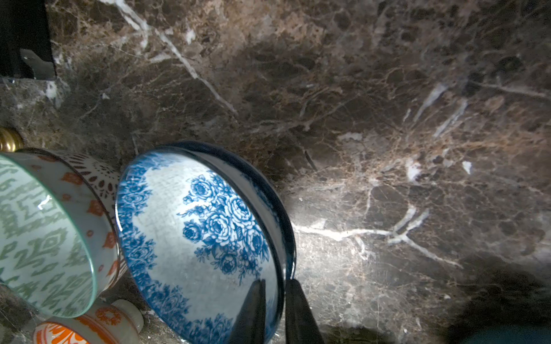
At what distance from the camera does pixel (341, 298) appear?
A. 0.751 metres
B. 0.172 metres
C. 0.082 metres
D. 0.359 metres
B
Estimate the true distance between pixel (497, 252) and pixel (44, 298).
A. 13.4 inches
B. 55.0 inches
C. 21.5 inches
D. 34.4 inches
A
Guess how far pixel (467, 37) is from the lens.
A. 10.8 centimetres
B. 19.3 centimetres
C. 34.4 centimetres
A
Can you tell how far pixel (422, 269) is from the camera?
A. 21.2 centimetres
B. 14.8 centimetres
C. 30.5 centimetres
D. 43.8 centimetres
B
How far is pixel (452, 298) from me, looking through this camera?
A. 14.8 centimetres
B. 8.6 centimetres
A
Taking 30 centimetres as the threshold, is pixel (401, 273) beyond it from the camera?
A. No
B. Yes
A
